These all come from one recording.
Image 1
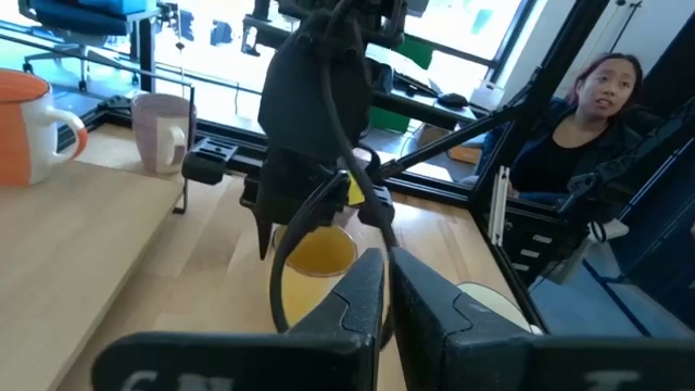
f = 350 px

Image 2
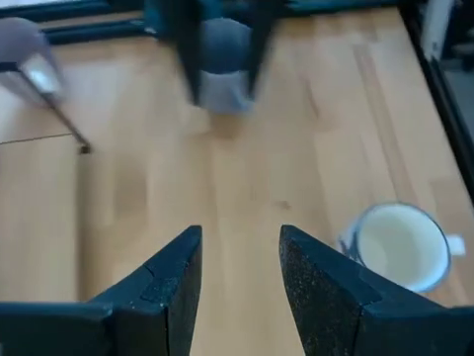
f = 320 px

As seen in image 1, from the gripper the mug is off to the left.
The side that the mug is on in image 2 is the right.
